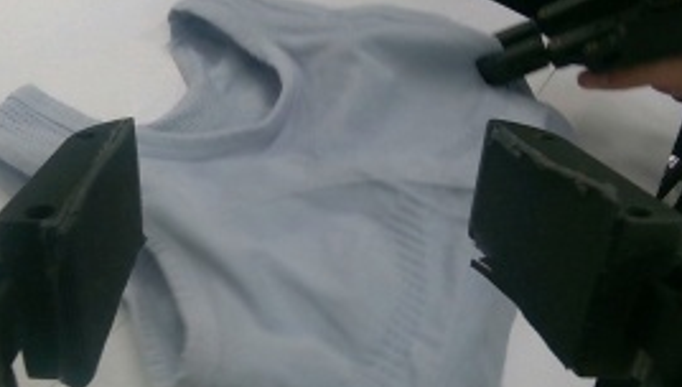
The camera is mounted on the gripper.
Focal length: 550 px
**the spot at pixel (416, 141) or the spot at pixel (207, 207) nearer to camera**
Pretty sure it's the spot at pixel (207, 207).

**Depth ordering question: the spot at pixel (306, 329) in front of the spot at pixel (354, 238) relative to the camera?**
Yes.

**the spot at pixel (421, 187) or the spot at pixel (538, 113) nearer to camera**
That would be the spot at pixel (421, 187).

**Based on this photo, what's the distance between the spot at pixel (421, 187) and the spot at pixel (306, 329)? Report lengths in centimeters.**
Looks like 12.3cm.

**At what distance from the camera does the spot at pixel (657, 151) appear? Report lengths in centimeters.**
Its depth is about 45.6cm.

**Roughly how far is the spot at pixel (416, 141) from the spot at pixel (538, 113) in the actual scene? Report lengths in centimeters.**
Roughly 10.6cm in a straight line.

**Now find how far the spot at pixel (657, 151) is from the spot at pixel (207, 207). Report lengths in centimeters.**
~35.4cm

